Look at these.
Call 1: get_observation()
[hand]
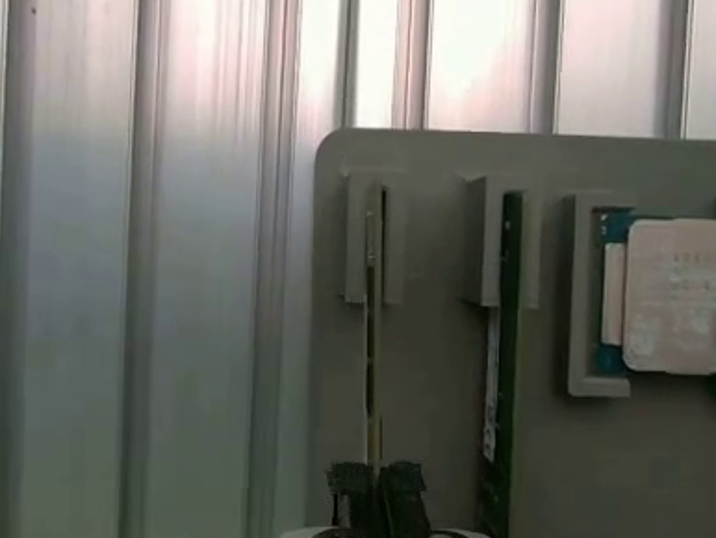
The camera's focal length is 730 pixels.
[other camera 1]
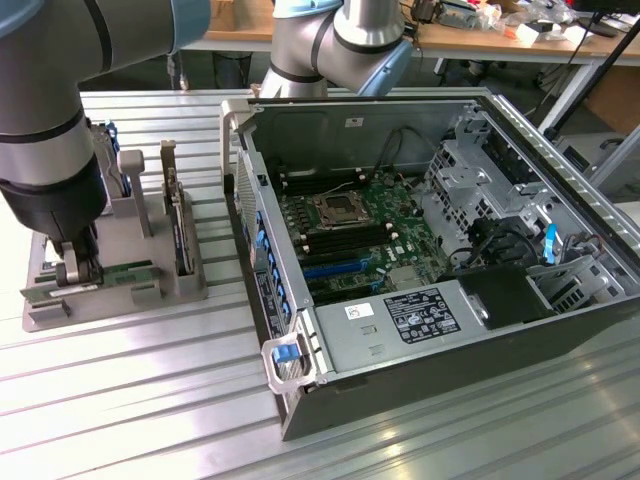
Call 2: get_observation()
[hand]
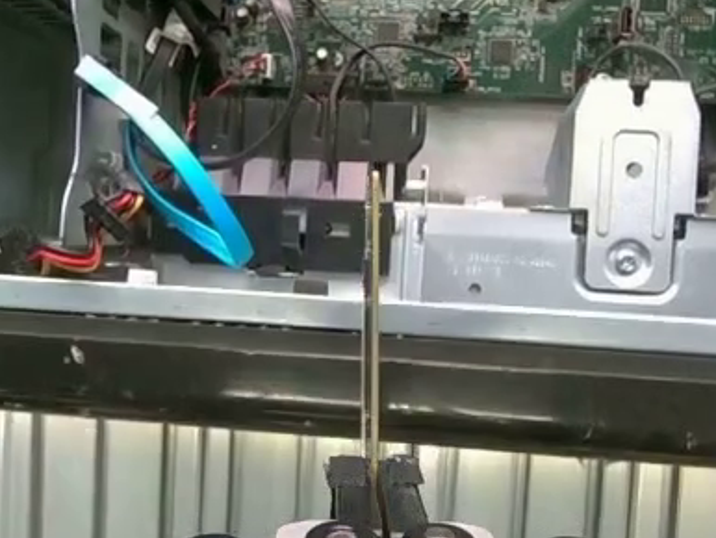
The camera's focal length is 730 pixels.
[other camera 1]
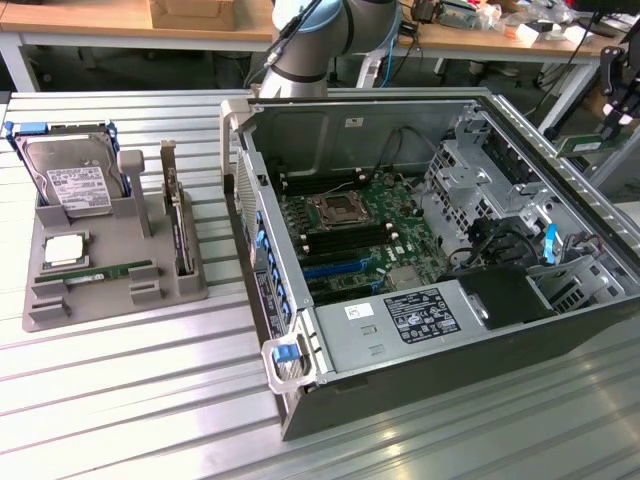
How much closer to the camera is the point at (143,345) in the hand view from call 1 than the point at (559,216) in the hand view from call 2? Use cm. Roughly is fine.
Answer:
8 cm
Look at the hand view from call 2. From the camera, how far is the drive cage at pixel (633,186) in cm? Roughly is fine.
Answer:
30 cm
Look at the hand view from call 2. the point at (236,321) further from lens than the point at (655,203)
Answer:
nope
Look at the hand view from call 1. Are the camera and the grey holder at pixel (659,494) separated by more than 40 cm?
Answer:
nope
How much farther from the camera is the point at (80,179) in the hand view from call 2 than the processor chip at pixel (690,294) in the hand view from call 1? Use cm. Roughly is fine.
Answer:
6 cm
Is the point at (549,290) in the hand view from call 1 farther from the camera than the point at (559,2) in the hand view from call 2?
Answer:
nope
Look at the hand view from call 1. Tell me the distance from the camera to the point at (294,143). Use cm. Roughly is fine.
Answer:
22 cm
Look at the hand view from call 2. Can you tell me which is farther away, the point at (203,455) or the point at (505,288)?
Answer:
the point at (203,455)
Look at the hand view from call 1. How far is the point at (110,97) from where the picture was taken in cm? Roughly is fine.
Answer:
22 cm
